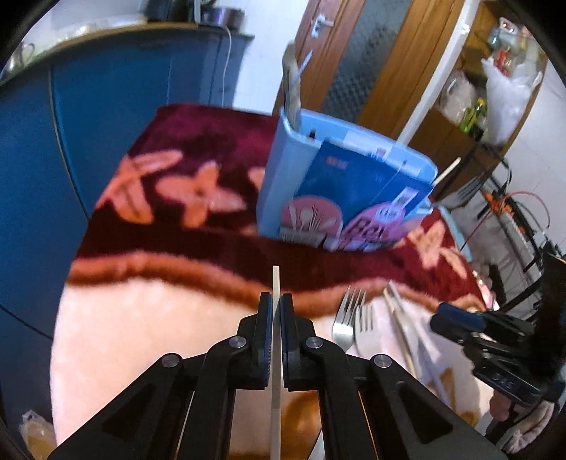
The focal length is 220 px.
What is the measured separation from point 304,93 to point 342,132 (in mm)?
1296

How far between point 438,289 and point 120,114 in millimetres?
830

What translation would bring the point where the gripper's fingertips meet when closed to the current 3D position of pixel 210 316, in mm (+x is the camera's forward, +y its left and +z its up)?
(21, 51, -21)

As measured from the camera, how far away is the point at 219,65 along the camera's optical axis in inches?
32.55

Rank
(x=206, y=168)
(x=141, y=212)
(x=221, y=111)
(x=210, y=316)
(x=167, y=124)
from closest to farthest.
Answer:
(x=210, y=316), (x=141, y=212), (x=206, y=168), (x=167, y=124), (x=221, y=111)

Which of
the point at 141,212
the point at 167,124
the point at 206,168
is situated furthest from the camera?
the point at 167,124

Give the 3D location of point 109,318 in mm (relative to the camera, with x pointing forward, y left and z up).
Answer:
(123, 130, -59)

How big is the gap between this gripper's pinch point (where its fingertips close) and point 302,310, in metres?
0.052

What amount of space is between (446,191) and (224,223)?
0.651 m

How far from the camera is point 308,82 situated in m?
1.093

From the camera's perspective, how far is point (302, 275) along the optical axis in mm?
193

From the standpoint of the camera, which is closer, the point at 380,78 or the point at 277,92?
the point at 380,78

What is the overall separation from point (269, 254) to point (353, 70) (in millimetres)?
1396

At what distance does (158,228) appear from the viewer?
0.182 meters

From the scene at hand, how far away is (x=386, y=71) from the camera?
0.913 metres

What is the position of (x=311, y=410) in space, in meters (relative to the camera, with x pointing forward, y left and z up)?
(0.125, -0.024, -0.124)

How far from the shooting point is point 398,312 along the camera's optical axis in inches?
7.43

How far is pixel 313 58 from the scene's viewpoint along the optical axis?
3.146 ft

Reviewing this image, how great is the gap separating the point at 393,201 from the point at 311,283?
0.103 metres

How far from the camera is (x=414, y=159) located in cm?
21.3

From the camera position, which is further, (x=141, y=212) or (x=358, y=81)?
(x=358, y=81)

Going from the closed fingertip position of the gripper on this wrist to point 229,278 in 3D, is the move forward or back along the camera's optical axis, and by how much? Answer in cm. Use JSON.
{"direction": "forward", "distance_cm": 4.3}

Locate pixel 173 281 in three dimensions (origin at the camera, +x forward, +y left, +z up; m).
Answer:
(0.158, 0.083, -0.031)

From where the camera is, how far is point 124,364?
0.109 m

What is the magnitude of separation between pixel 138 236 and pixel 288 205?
140 mm

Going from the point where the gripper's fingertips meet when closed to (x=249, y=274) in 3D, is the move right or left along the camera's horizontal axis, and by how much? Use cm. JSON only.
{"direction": "left", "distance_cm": 2.4}

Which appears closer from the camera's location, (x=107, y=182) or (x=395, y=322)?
(x=395, y=322)
